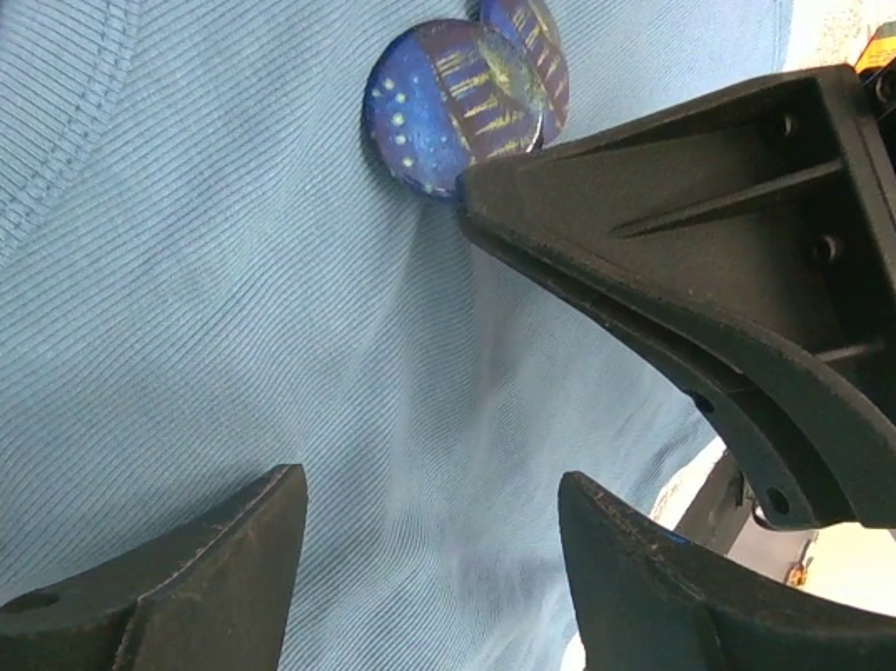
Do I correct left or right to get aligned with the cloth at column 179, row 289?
Left.
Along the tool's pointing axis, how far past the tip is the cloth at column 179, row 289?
Approximately 2.0 cm.
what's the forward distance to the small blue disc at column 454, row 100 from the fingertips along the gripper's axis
Approximately 7.2 cm.
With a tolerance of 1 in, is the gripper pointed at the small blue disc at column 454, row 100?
No.
